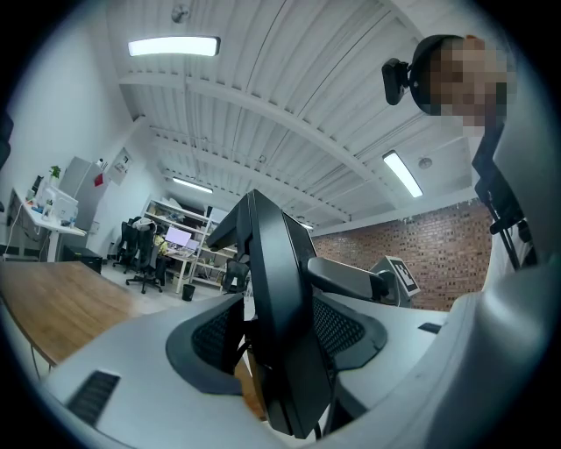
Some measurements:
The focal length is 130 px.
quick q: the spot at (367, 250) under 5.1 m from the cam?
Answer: yes
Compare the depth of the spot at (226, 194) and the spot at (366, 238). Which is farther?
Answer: the spot at (226, 194)
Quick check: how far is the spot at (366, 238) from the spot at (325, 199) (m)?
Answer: 1.46 m
